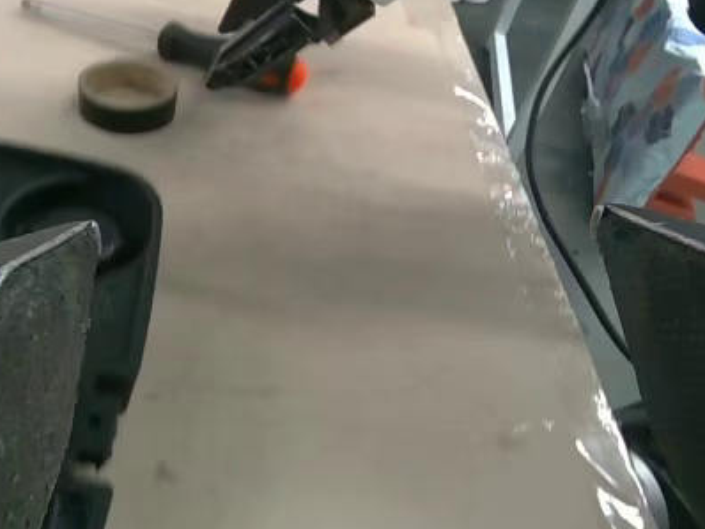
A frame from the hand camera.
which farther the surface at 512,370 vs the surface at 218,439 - The surface at 512,370.
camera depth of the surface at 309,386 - 27.1 cm.
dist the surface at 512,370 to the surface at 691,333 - 22.8 cm.
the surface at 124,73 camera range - 37.0 cm.
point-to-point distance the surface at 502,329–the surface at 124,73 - 23.7 cm.
